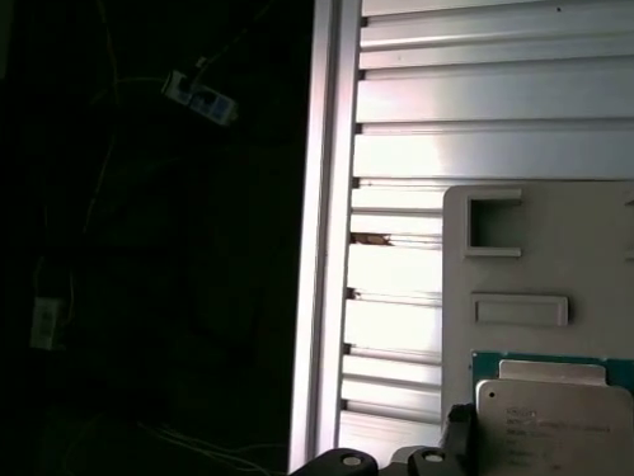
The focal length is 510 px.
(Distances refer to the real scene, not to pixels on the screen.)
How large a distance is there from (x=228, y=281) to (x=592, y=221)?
106.9cm

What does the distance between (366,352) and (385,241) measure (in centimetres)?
6.8

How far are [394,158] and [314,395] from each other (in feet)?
0.502

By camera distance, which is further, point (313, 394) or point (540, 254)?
point (313, 394)

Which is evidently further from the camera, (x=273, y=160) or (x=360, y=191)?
(x=273, y=160)

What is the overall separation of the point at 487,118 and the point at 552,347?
0.410 feet

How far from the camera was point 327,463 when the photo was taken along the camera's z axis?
122 millimetres

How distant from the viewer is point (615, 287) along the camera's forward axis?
24.3 centimetres

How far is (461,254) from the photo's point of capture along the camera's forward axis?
10.22 inches

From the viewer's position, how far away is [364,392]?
0.998 feet

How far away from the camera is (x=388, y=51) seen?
29.6cm

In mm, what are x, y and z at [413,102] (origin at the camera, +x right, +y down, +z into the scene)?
(56, -78, 288)

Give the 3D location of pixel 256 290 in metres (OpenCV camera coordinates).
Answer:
(-0.147, 0.125, 1.225)

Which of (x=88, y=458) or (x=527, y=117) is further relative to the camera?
(x=88, y=458)

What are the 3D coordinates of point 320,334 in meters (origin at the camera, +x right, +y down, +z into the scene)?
(0.003, 0.061, 0.319)

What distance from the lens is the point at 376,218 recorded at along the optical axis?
0.309 metres

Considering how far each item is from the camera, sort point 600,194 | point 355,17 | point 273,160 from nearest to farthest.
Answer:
1. point 600,194
2. point 355,17
3. point 273,160

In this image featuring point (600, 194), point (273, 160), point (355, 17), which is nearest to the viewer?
point (600, 194)

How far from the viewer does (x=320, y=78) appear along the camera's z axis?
0.323 m

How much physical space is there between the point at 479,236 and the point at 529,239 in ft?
0.081

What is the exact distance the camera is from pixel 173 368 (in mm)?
1284

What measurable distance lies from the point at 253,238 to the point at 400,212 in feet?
3.129

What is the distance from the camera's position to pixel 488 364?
17.5cm
